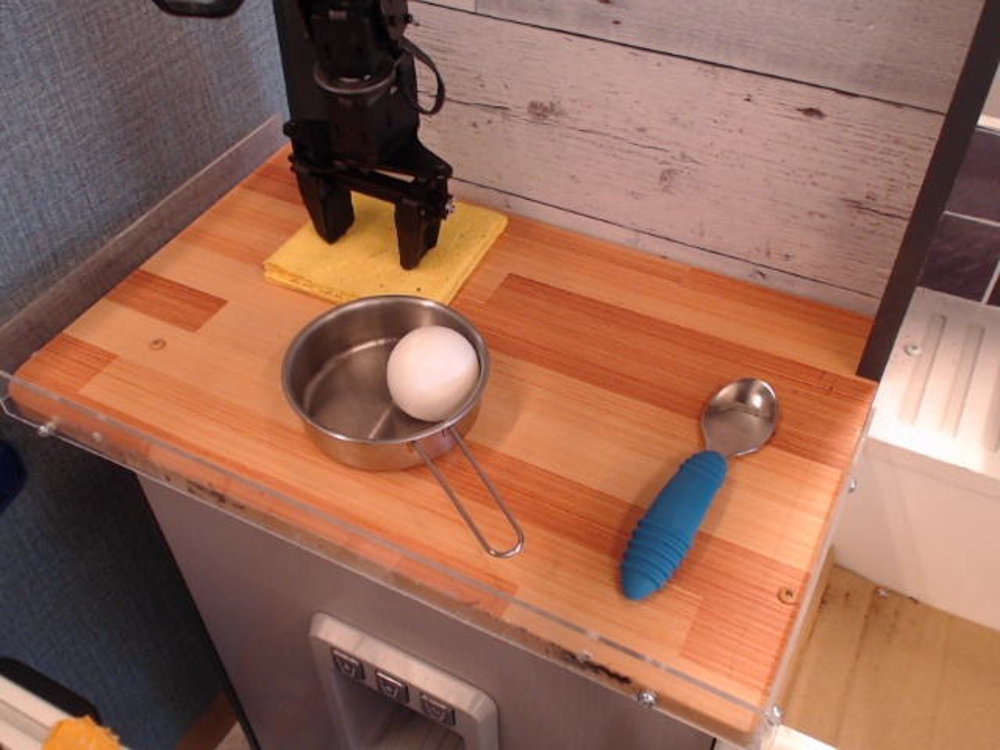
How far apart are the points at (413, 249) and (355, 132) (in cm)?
7.1
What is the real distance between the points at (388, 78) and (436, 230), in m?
0.10
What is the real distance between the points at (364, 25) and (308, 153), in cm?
10.0
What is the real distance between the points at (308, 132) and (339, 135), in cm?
3.1
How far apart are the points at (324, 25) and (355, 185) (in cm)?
9.7
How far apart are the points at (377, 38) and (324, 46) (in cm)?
2.6
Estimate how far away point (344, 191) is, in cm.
56.0
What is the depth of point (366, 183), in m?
0.53
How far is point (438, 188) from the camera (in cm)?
50.5
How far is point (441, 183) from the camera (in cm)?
50.4
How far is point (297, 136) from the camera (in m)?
0.53
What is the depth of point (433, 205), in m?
0.51
